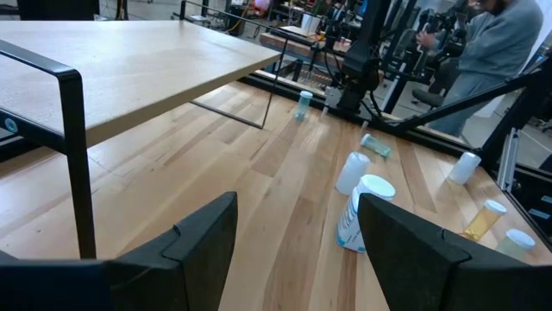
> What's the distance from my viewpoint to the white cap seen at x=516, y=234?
13.3 in
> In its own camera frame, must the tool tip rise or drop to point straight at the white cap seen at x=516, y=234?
Down
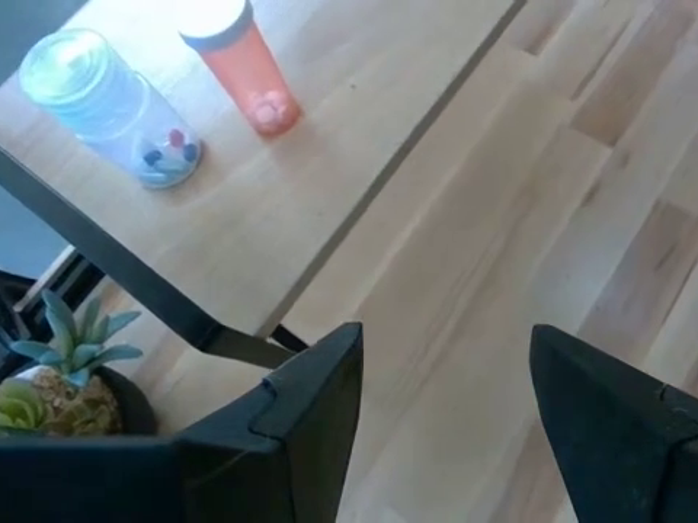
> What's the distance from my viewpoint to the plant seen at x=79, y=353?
10.3 in
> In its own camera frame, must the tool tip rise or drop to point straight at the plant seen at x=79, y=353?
Down
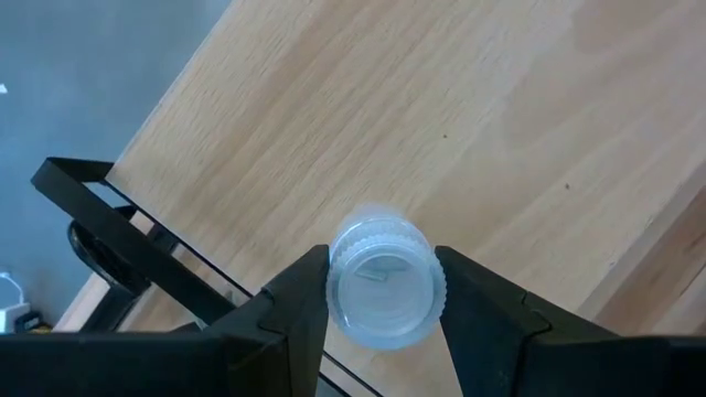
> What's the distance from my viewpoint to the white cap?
3.6 in
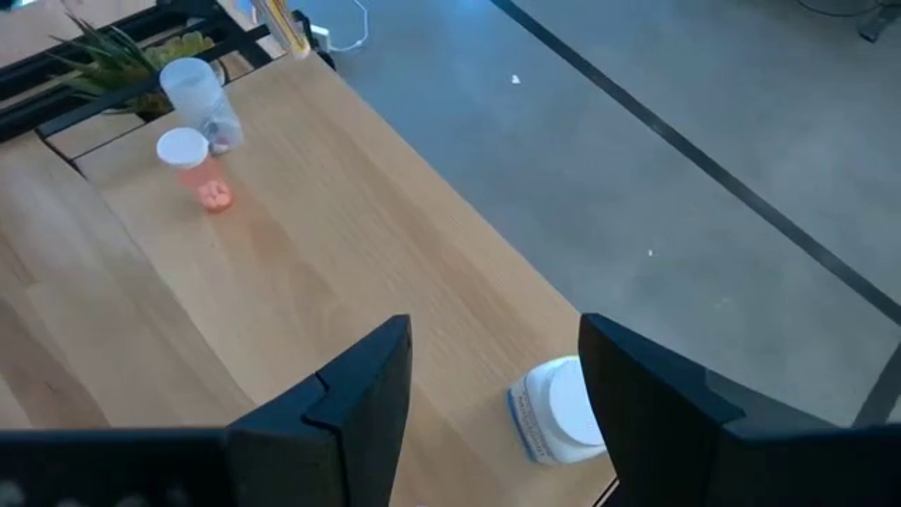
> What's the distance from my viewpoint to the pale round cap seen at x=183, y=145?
10.5 in
